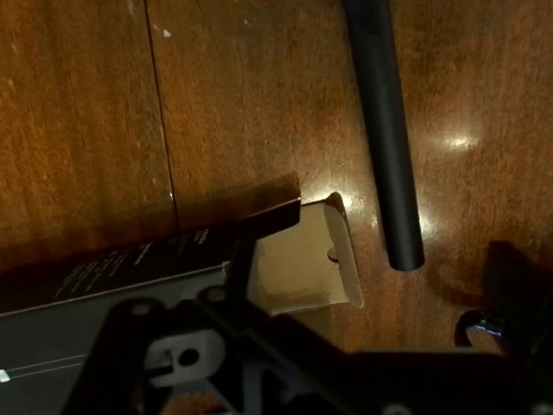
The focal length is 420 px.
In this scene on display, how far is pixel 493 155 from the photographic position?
27.8cm

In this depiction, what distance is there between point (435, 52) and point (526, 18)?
0.054 metres

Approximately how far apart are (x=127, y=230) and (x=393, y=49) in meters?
0.223

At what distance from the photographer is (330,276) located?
31.7cm

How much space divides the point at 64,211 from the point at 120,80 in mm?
109

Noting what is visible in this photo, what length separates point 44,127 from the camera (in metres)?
0.293

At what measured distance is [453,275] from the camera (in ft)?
1.030

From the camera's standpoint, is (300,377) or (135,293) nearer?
(300,377)

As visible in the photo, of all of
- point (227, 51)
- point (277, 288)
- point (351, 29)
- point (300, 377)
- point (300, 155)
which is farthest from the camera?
point (277, 288)

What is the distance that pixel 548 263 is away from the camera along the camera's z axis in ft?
0.997

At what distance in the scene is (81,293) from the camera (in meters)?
0.267

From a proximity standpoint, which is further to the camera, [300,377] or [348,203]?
[348,203]

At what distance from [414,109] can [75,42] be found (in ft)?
0.718

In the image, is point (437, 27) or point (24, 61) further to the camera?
point (24, 61)

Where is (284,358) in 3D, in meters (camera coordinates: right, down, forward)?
(0.002, 0.030, 0.084)

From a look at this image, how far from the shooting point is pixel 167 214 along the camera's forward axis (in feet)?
1.020

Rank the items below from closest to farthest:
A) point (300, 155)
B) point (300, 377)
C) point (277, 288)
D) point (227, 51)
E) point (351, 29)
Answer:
point (300, 377)
point (351, 29)
point (227, 51)
point (300, 155)
point (277, 288)

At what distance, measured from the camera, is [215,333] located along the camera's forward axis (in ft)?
0.351

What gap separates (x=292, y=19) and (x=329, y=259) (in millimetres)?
165

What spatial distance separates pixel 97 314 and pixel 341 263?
167 millimetres

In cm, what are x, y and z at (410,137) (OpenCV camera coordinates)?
(8.9, -4.6, 27.7)

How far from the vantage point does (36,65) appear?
278 millimetres

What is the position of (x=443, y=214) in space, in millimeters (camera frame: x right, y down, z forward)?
(118, 5, 296)
